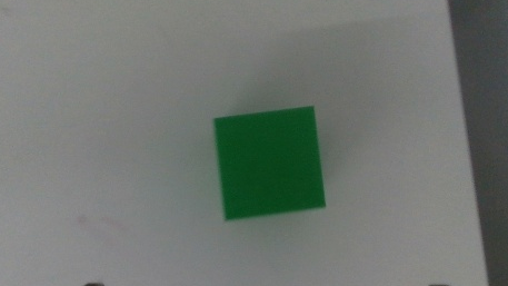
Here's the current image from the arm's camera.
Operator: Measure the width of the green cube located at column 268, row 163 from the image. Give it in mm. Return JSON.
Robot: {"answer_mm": 49}
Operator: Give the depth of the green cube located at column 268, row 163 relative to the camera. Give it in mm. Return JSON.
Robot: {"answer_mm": 238}
